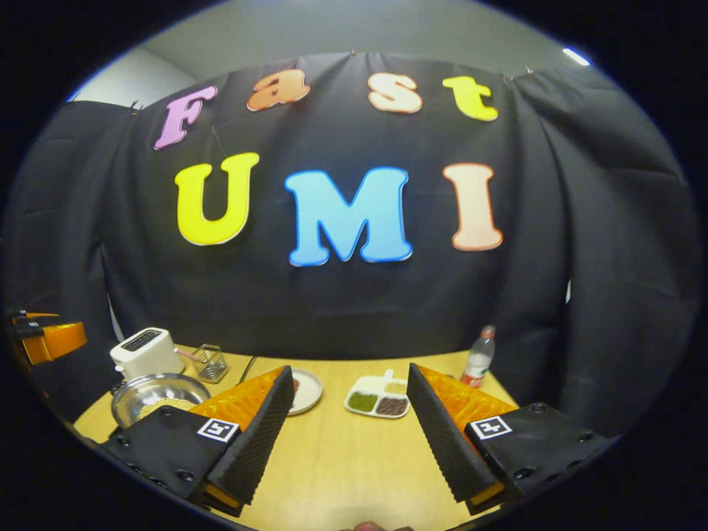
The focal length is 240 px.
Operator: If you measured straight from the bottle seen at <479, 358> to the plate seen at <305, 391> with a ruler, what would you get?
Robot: 17.5 in
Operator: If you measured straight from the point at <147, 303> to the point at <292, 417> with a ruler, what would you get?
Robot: 26.3 in
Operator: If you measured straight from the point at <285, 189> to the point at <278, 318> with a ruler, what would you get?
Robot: 17.4 in
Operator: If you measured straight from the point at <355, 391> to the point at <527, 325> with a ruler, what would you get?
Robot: 24.7 in
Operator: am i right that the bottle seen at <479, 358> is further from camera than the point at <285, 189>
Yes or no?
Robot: no
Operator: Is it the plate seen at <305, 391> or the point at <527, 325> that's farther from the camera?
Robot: the point at <527, 325>
